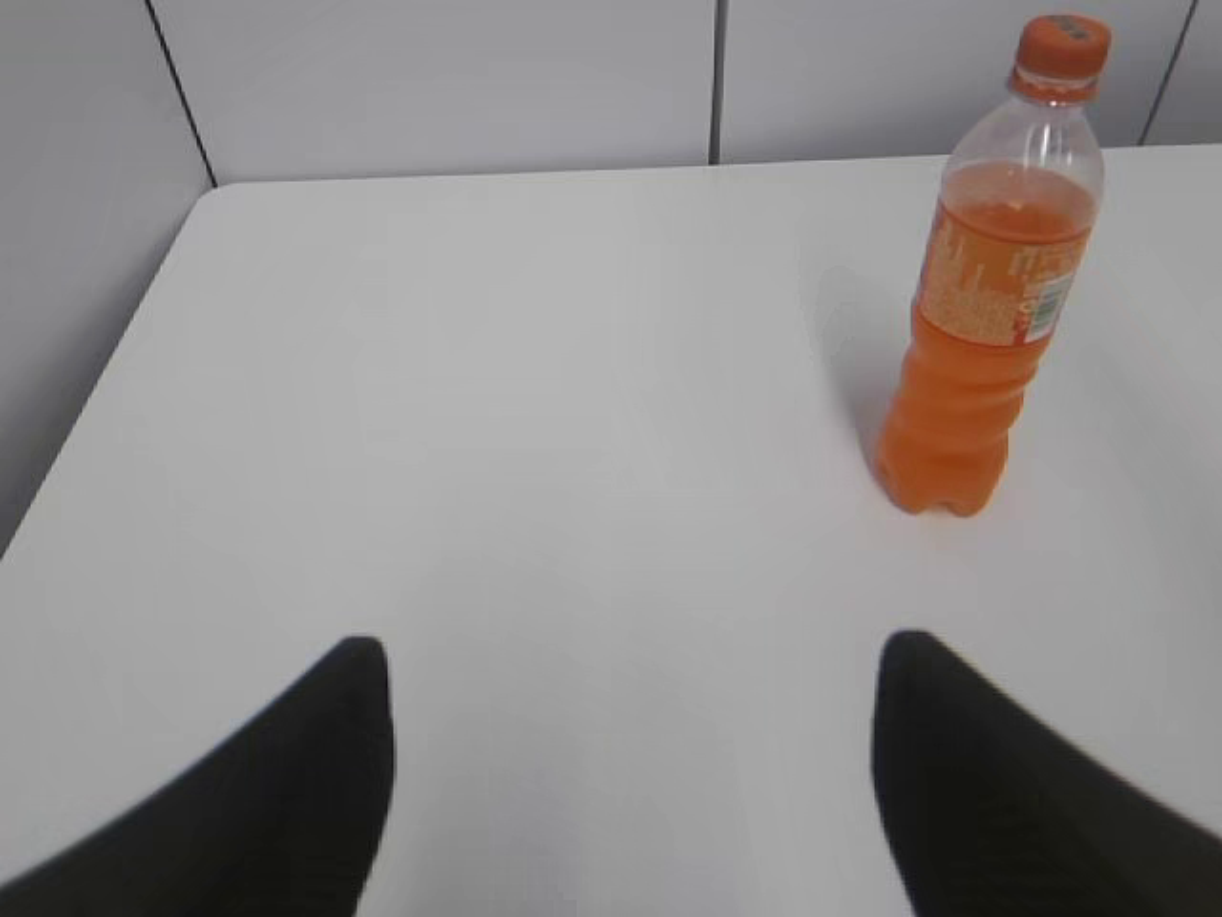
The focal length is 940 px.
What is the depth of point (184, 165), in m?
0.697
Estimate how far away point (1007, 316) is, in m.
0.390
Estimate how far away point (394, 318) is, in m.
0.598
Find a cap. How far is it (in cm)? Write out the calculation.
Position in the image: (1062, 48)
Opposite edges: (1018, 47), (1103, 68)
Size in pixels = sqrt((1103 - 1018)^2 + (68 - 47)^2) = 88 px
Actual size: about 3.0 cm
Distance from the camera = focal length * actual size / size in pixels = 940 * 3.0 / 88 = 32.0 cm
